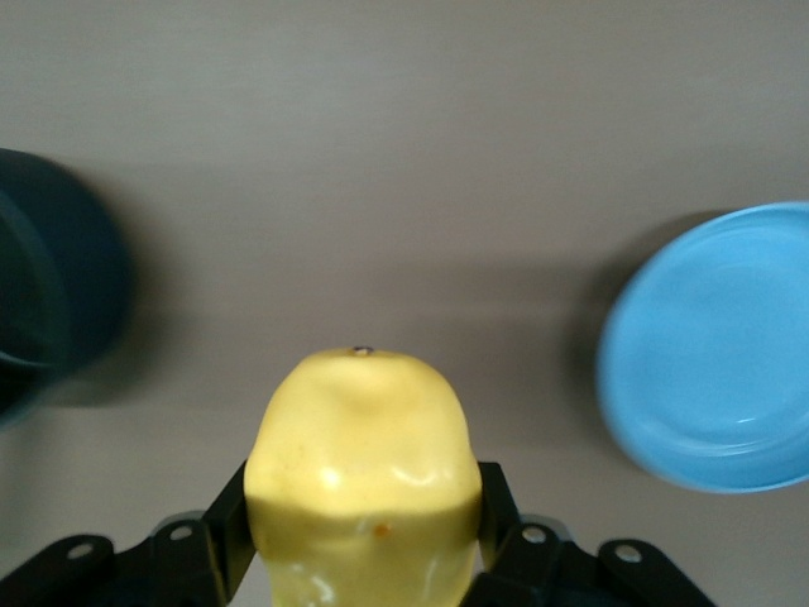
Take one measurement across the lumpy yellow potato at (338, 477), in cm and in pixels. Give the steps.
Physical span ≈ 6.5 cm
Edge pixels: (245, 477), (479, 477)
Span in the image = 479 - 245 = 234 px
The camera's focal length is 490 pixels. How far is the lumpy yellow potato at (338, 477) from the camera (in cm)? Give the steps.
Depth = focal length × physical span / span in the image = 490 × 6.5 / 234 = 13.6 cm
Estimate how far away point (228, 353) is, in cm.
35.3
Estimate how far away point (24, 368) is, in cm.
33.4
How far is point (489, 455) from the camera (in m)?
0.37
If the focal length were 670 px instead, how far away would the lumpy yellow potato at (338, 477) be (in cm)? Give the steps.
Depth = focal length × physical span / span in the image = 670 × 6.5 / 234 = 18.6 cm
